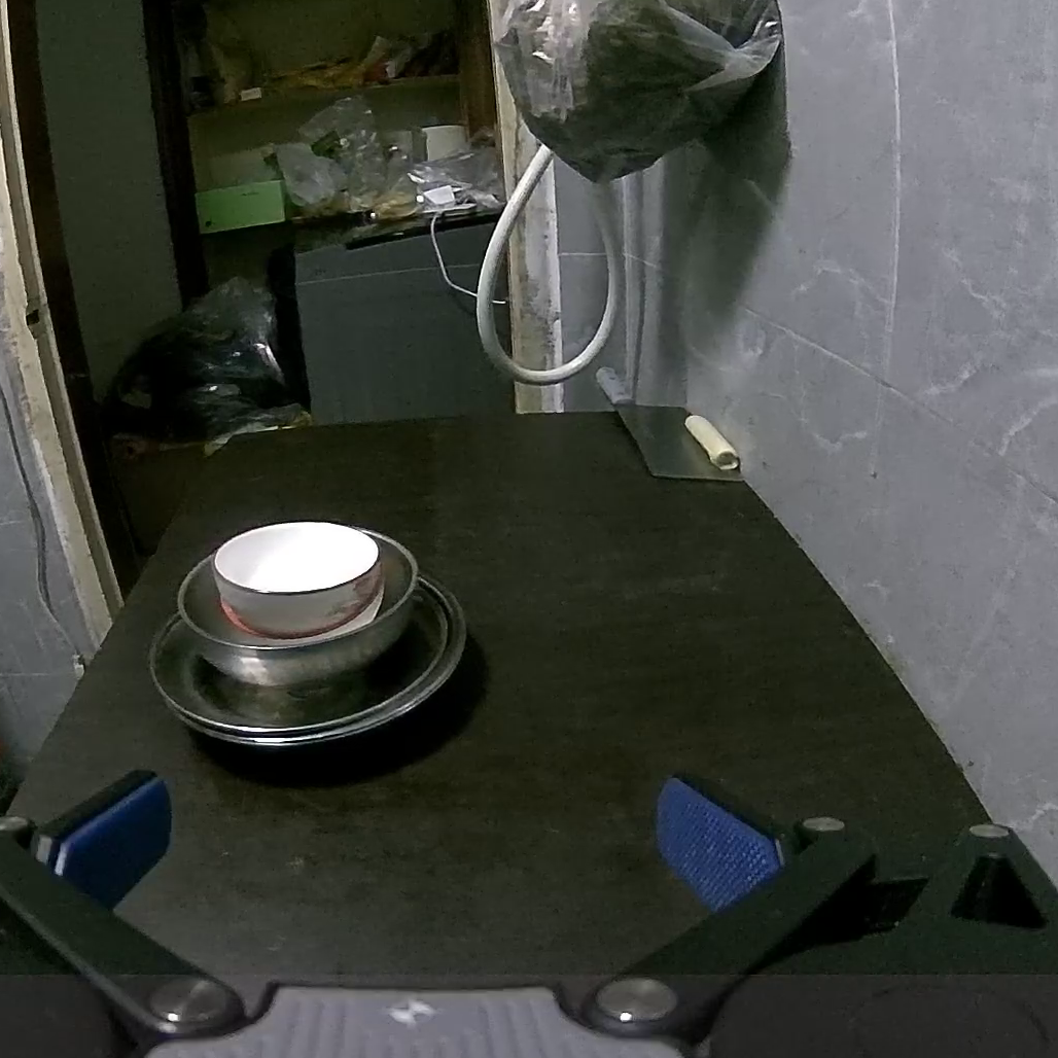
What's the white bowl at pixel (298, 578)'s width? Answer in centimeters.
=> Maybe 8.3 centimetres.
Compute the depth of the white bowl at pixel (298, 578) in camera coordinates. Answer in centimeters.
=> Around 37.2 centimetres.
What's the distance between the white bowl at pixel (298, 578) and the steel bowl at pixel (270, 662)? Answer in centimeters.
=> Roughly 4.4 centimetres in a straight line.
